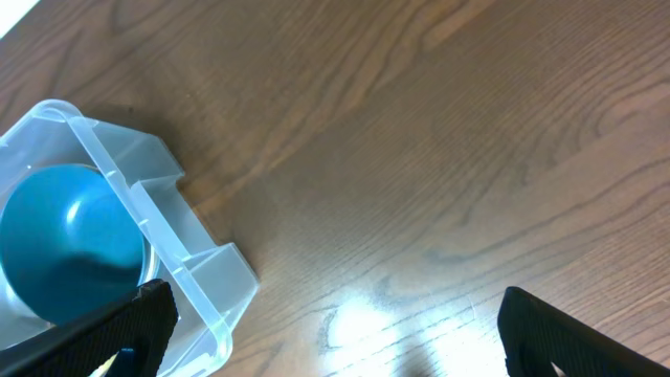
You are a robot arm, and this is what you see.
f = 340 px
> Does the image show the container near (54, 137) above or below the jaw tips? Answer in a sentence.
In the image, the container near (54, 137) is above the jaw tips.
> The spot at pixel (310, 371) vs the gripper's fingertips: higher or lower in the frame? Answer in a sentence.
In the frame, the spot at pixel (310, 371) appears lower than the gripper's fingertips.
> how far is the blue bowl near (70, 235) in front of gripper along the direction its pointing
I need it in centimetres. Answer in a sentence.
Along where the gripper points, the separation between its tips and the blue bowl near (70, 235) is 27.0 centimetres.
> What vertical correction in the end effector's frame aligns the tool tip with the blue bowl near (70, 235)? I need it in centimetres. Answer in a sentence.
The up/down move of the end effector in its own frame that lines it up with the blue bowl near (70, 235) is 14.9 centimetres down.
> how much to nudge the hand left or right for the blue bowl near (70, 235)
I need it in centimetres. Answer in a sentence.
I need to move sideways to line up with the blue bowl near (70, 235), and the move is 31.7 centimetres left.
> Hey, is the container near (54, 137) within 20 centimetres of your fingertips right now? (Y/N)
N
